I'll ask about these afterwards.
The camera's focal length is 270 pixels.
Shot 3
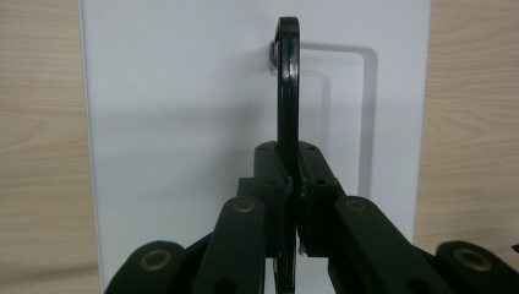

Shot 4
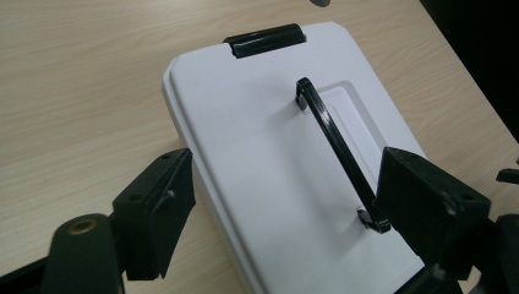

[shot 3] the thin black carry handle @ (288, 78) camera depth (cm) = 8.9
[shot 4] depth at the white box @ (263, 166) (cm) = 18.3
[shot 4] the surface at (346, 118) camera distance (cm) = 21.8
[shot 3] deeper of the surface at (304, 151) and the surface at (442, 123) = surface at (442, 123)
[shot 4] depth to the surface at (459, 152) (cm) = 45.3
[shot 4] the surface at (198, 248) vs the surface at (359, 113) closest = surface at (359, 113)
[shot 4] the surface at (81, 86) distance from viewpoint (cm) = 30.0
